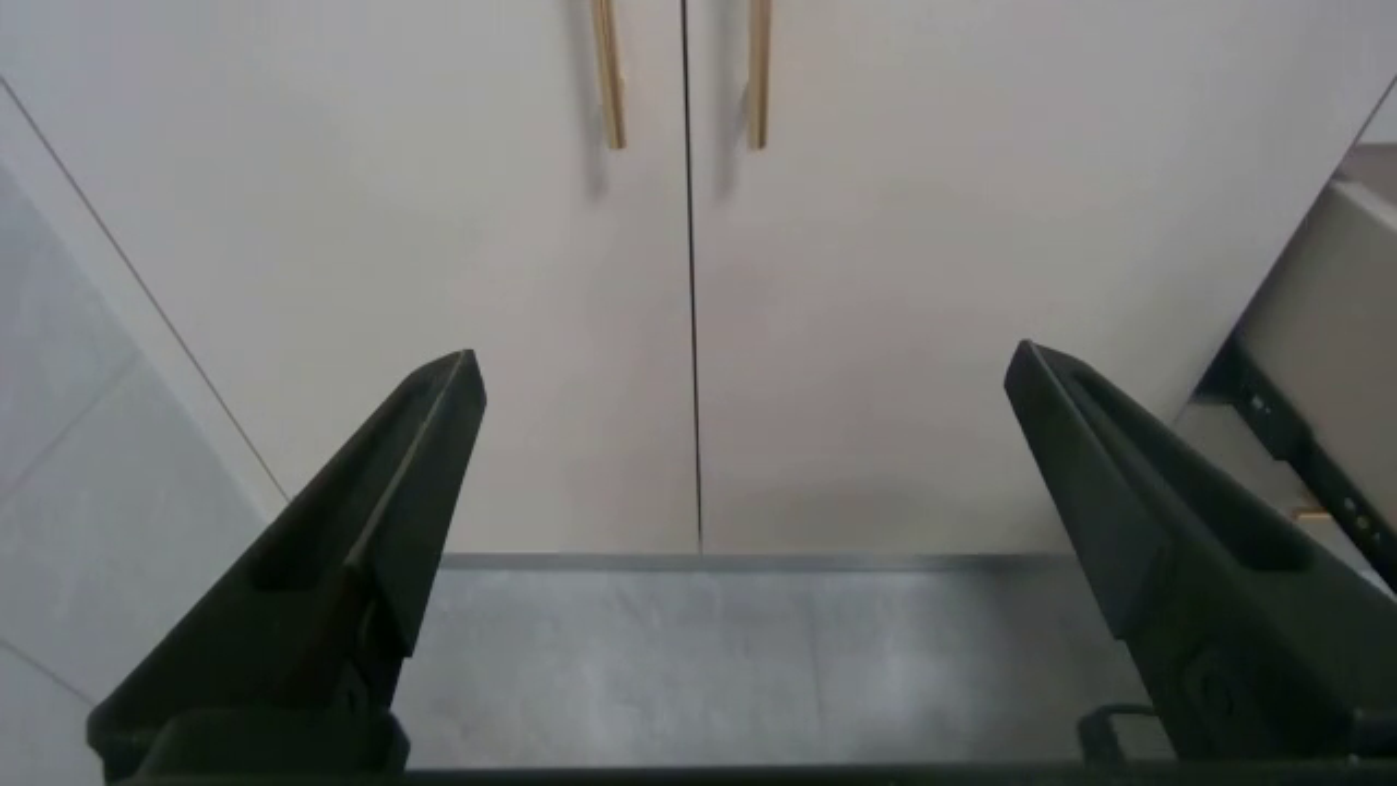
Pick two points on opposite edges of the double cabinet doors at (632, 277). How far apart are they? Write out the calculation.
Actual size ≈ 69.7 cm
Edge pixels: (140, 277), (1262, 277)
Size in the image = 1262 - 140 = 1122 px
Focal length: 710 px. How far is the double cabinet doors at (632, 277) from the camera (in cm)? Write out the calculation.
Depth = focal length · actual size / size in the image = 710 · 69.7 / 1122 = 44.1 cm
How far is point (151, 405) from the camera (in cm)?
50.5
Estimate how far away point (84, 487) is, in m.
0.459
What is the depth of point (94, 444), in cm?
46.4
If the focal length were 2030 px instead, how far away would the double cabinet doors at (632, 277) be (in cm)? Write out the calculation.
Depth = focal length · actual size / size in the image = 2030 · 69.7 / 1122 = 126.1 cm
